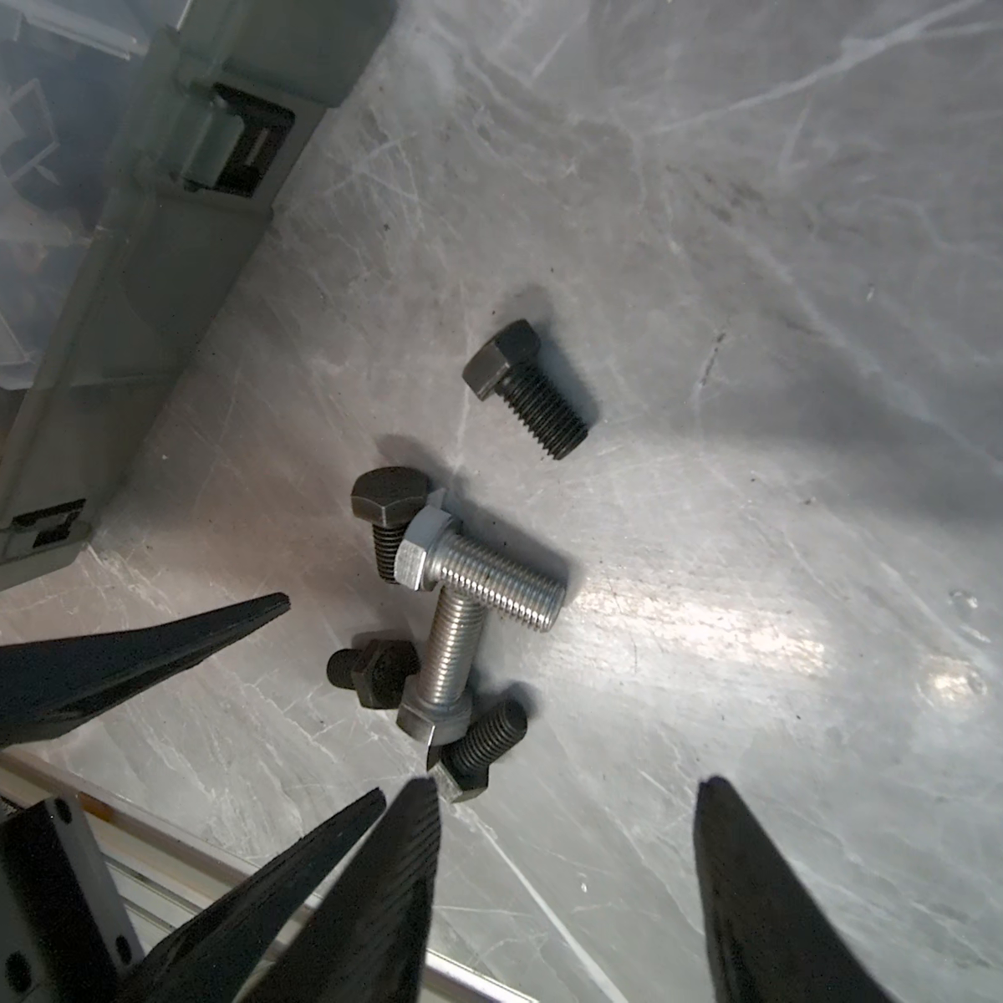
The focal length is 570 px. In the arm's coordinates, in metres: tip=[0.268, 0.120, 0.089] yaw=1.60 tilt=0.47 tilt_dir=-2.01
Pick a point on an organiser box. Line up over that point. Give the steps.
Organiser box: pixel (147, 261)
Going straight down, the gripper lands at: (671, 606)
Error right in the picture ≈ -0.144 m
Error up in the picture ≈ 0.090 m
Picture right, in the arm's axes = (cos(yaw), sin(yaw)) = (cos(1.60), sin(1.60)) = (-0.029, 1.000)
Picture up, in the arm's axes = (-sin(yaw), cos(yaw)) = (-1.000, -0.029)
Move = error right × picture right + error up × picture up = -0.144 × (-0.029, 1.000) + 0.090 × (-1.000, -0.029) = (-0.086, -0.147) m
Target = tip + move = (0.268, 0.120) + (-0.086, -0.147) = (0.182, -0.027) m
Distance to move = √((-0.086)² + (-0.147)²) = 0.170 m
Lined up before moving (within 0.02 m)? 0.170 ≥ 0.02, so no
